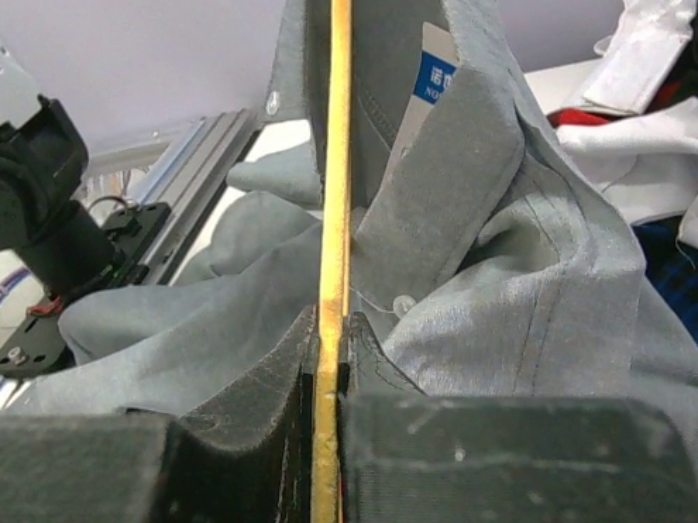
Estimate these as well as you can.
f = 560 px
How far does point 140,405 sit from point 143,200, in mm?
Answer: Just about 358 mm.
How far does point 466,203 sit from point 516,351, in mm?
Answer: Just about 59 mm.
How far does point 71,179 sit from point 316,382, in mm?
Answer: Just about 387 mm.
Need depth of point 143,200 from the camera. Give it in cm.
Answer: The depth is 57 cm.
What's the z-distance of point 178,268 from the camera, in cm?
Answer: Roughly 46 cm.
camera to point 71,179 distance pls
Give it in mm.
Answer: Roughly 417 mm.
